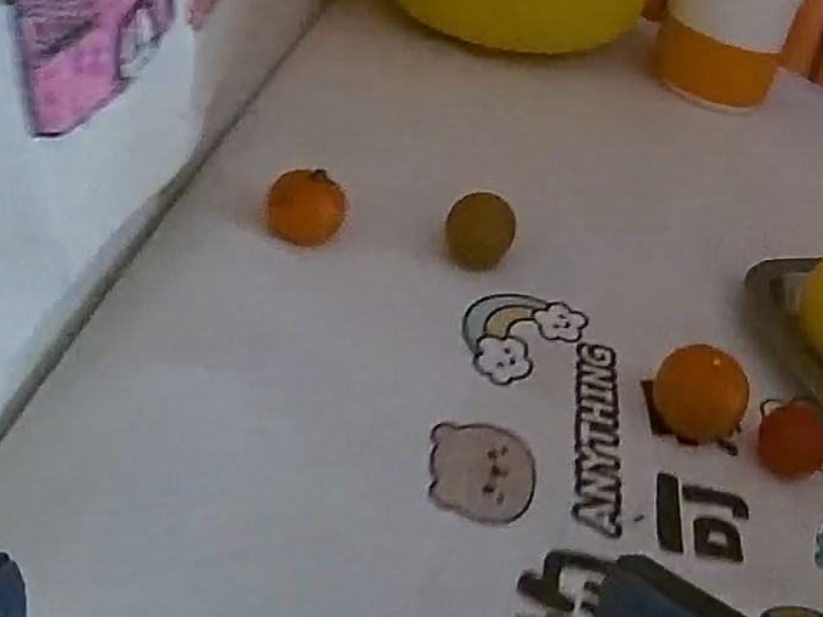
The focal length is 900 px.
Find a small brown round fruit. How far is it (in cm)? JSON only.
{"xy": [476, 221], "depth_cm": 32.4}
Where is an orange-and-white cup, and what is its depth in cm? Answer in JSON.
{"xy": [732, 3], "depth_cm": 44.7}
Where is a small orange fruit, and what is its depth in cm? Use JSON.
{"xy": [699, 380], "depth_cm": 26.6}
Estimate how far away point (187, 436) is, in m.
0.25
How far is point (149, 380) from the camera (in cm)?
26.7
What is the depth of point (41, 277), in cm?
21.9
